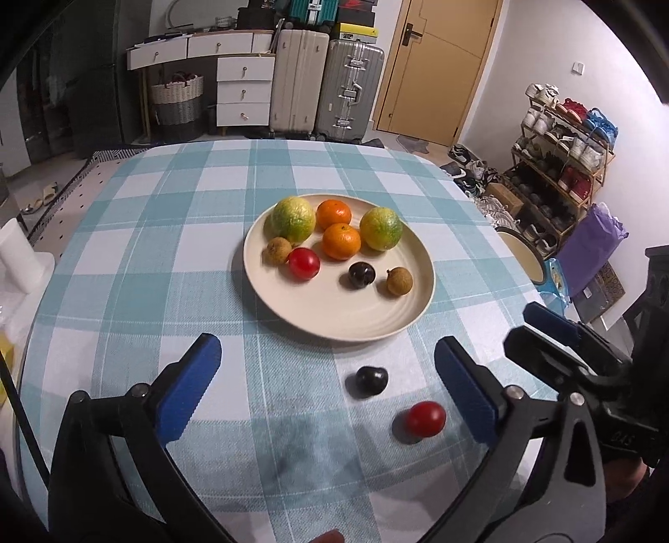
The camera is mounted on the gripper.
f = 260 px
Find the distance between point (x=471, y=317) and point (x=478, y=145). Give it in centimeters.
274.1 centimeters.

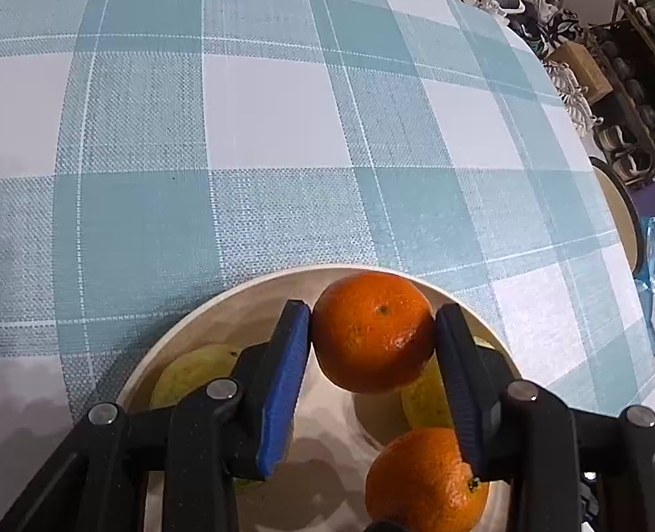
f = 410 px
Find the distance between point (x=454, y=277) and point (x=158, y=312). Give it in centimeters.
16.9 centimeters.

